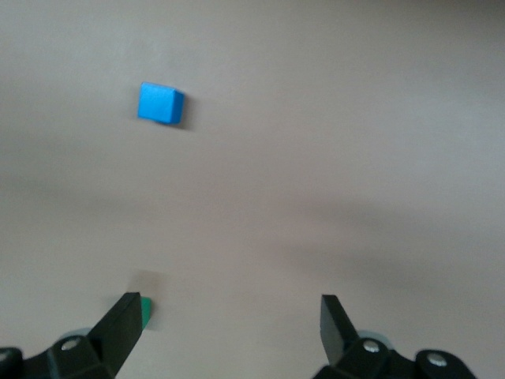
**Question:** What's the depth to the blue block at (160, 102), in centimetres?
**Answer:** It's 41.8 cm away.

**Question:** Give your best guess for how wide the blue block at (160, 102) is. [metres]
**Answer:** Around 0.059 m across.

